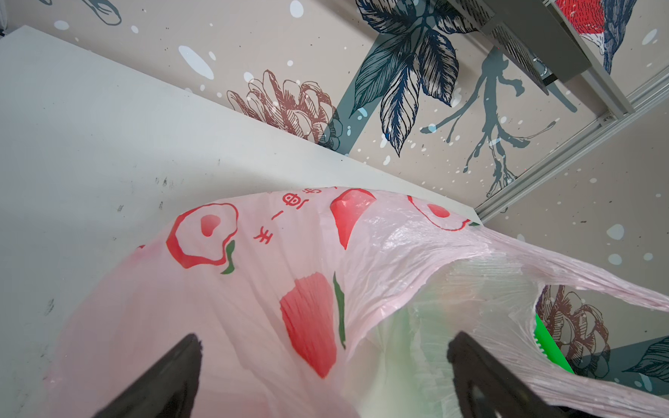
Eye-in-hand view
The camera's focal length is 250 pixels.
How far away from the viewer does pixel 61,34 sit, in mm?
378 millimetres or so.

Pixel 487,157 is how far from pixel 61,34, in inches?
Roughly 37.9 inches.

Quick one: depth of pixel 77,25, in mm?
I'd say 374 millimetres.

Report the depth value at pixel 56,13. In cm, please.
That's 36.0 centimetres.

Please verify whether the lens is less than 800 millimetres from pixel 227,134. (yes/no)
Yes

